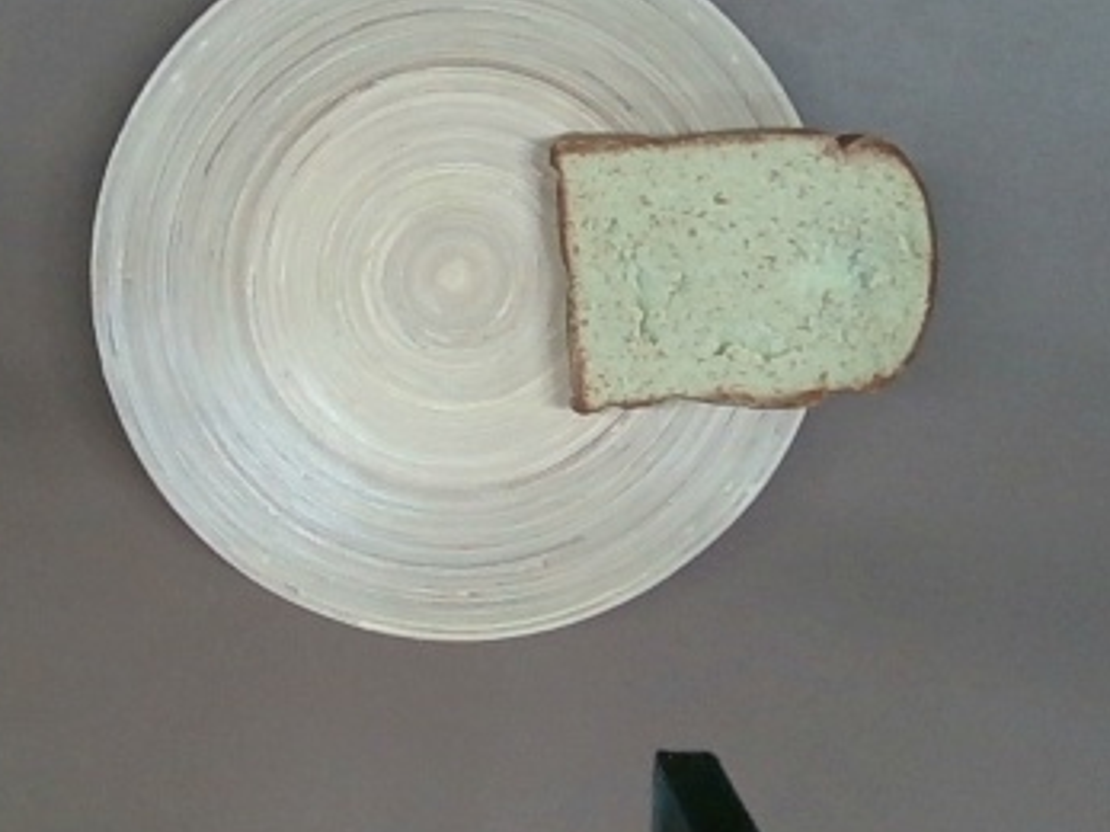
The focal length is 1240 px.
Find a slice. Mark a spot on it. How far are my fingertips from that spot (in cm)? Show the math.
Where the fingertips would meet: pixel (293, 780), depth: about 16.4 cm
Slice: pixel (743, 273), depth: about 48.1 cm
Ahead = object depth - fingertip depth = 48.1 - 16.4 = 31.7 cm
Right of the fingertips: about 15.5 cm
Down from the fingertips: about -7.7 cm
Distance = sqrt(ahead^2 + right^2 + down^2) = sqrt(31.7^2 + 15.5^2 + (-7.7)^2) = 36.1 cm
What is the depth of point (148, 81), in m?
0.48
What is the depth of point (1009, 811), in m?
0.59
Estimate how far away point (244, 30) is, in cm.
48.2
